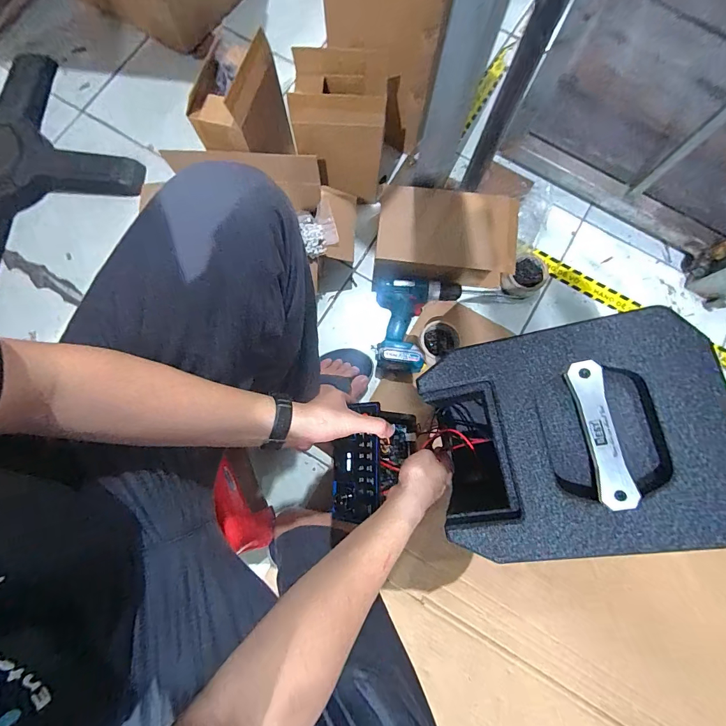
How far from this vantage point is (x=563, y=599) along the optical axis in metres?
0.709

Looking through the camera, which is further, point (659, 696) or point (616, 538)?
point (659, 696)

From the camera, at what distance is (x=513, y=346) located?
43.3 centimetres

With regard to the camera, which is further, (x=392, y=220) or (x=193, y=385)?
(x=392, y=220)

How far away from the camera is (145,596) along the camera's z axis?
1.168 feet

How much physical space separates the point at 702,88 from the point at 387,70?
74.7 centimetres

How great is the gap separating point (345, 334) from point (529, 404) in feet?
1.574

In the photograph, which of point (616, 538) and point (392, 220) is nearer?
point (616, 538)

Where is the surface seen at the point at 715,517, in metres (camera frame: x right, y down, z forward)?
(0.341, 0.149, 0.357)

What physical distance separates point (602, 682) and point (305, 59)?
1.242 meters

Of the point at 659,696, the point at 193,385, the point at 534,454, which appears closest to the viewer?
the point at 193,385

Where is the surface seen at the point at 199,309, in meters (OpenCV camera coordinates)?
(-0.156, -0.051, 0.351)

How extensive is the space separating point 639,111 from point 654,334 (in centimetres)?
80.7

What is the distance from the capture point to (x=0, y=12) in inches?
35.47

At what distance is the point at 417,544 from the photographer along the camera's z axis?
2.415 ft

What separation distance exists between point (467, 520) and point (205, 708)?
11.55 inches

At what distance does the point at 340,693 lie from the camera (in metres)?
0.362

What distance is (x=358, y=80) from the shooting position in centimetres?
67.0

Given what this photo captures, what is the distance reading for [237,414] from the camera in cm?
37.4

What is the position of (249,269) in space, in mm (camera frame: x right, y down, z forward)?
(-109, -89, 352)

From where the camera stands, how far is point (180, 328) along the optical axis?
355mm

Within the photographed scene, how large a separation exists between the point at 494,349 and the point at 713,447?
22.9 cm

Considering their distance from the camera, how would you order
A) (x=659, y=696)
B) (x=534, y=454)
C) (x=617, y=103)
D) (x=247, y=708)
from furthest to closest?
(x=617, y=103), (x=659, y=696), (x=534, y=454), (x=247, y=708)
